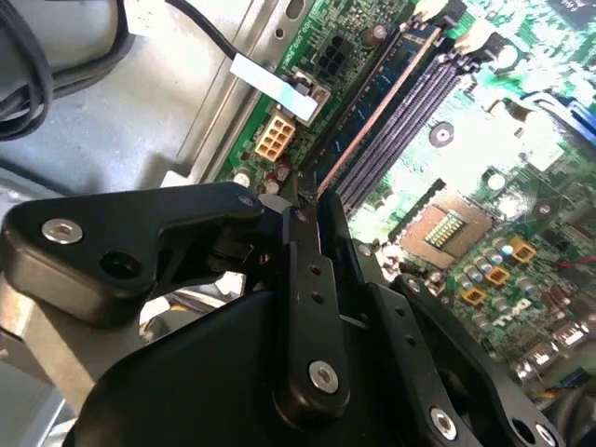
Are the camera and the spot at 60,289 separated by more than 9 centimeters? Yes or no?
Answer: no
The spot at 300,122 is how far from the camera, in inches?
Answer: 6.2 inches
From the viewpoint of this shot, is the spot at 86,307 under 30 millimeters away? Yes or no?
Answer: no
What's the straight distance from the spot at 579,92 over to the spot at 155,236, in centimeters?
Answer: 18.9 centimeters
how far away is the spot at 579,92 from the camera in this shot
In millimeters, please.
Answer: 164 millimeters
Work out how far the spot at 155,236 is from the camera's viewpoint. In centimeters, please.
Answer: 7.9 centimeters
